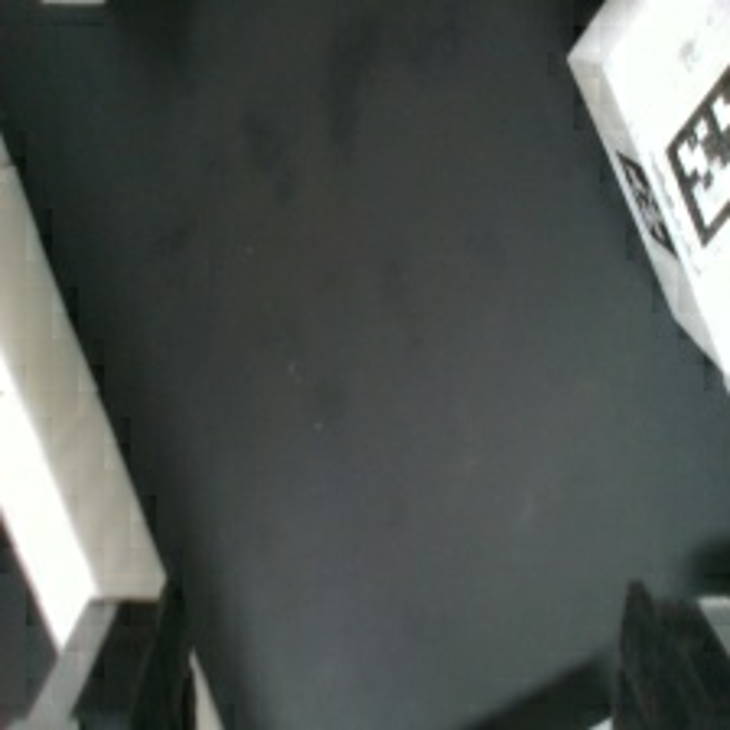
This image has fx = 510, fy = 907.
Query: how far the spot at (399, 633) from the spot at (669, 542)
In centimetres, please.
Result: 10.0
Query: What's the distance from my viewpoint to the spot at (177, 519) (centimetres)?
Result: 19.2
Query: Does the camera see the spot at (112, 646) at a greater distance than the spot at (291, 197)? Answer yes or no.
Result: No
Query: How far away from the viewer does the spot at (669, 542) sit (centimetres)?
Result: 18.6
